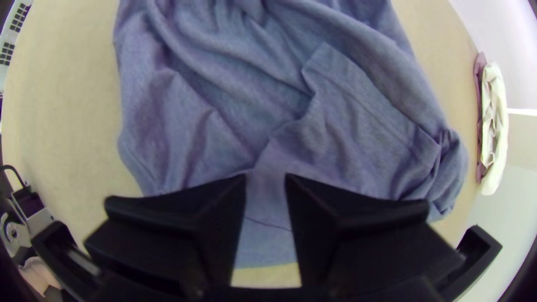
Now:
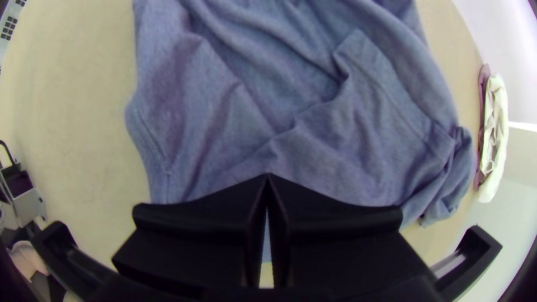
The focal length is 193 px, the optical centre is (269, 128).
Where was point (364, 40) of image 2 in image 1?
[333, 53]
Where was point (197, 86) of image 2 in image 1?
[175, 116]
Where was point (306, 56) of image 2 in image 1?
[275, 76]
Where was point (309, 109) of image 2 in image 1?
[282, 127]
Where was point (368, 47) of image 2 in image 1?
[338, 60]
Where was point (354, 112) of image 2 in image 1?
[327, 126]
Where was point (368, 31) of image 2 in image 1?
[337, 43]
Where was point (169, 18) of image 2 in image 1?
[143, 57]
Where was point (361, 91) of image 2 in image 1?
[334, 104]
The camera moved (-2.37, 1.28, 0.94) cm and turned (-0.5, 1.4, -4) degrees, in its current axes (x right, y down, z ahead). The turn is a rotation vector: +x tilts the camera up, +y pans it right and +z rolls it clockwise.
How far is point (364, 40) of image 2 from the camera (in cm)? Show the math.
Same point in image 1: (333, 53)
Lens distortion: too large to triangulate
Estimated depth: about 12.2 cm
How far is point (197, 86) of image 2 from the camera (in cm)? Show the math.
Same point in image 1: (175, 116)
Lens distortion: too large to triangulate
Estimated depth: about 11.5 cm
